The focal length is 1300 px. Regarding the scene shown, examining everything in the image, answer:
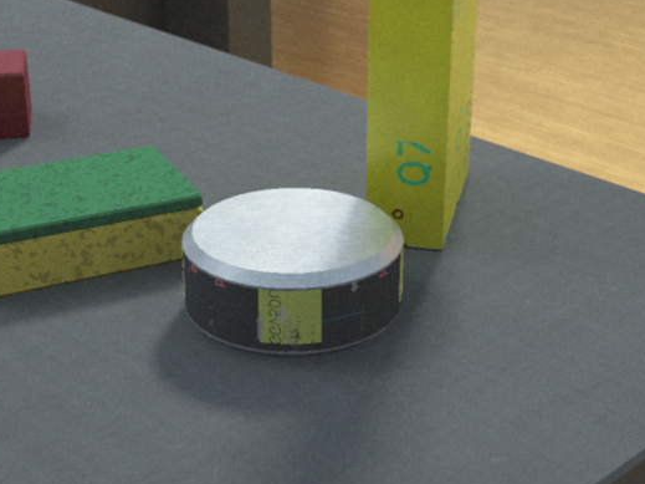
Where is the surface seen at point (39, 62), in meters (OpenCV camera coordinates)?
(-0.173, -0.109, 0.797)

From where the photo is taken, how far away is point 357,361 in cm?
47.7

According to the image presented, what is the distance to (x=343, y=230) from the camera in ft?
1.63

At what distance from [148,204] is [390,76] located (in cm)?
11.2

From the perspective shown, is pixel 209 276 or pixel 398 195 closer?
pixel 209 276

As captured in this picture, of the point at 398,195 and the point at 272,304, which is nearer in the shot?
the point at 272,304

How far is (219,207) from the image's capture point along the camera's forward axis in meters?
0.52

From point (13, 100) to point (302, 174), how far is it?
0.519 ft

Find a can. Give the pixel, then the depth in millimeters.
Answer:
(292,271), 465 millimeters

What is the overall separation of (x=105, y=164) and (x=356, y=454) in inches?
8.24

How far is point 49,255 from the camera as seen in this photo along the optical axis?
0.52 meters

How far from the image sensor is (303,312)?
0.47 m

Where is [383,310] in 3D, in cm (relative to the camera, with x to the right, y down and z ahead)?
(2.3, 2.6, 48.5)

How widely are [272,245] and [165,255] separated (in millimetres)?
77

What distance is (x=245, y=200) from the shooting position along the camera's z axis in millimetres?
522

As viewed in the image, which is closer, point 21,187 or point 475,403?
point 475,403

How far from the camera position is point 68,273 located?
52.9 centimetres

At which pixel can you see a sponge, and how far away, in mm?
(66, 220), 520 mm

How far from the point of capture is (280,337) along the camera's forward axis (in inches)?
18.54
